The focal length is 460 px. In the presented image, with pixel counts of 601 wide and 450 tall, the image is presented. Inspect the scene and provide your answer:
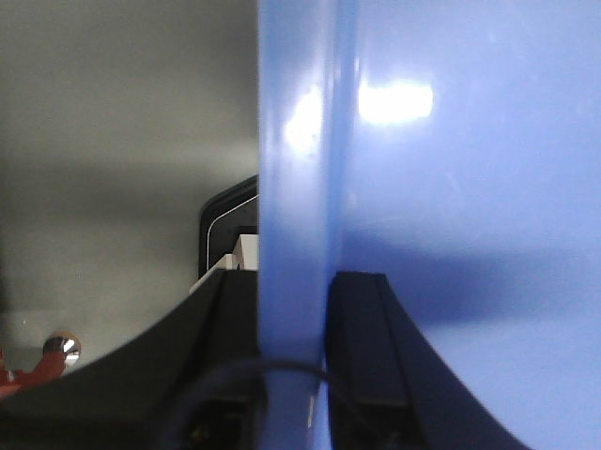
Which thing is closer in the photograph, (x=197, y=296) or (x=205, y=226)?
(x=197, y=296)

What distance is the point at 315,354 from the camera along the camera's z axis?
9.7 centimetres

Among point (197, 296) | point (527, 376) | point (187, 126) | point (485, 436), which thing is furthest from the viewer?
point (187, 126)

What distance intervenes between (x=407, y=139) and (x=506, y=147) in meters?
0.026

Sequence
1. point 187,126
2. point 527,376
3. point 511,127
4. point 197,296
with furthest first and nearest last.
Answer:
point 187,126 > point 527,376 > point 511,127 > point 197,296

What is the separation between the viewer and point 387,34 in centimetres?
11.7

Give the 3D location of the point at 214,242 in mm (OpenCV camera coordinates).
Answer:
(-161, 83, 1006)

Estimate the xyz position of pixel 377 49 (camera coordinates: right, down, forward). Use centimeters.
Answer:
(2.2, -3.9, 11.8)

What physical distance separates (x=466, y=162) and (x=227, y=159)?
3.177ft

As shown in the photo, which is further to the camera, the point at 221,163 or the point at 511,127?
the point at 221,163

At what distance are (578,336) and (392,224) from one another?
0.073m

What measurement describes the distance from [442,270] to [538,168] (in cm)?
3.8

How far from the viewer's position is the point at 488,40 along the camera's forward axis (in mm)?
116

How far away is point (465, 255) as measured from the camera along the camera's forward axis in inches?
5.23

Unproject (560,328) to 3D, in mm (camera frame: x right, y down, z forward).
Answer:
(83, 38, 145)

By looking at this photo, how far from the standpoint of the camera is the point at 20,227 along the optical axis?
1.143 m

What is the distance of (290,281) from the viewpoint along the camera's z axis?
9.6 centimetres

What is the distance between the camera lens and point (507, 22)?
0.116 meters

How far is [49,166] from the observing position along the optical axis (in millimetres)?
993

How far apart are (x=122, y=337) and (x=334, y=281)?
3.709 ft

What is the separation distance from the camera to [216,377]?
0.261ft

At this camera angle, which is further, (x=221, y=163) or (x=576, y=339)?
(x=221, y=163)
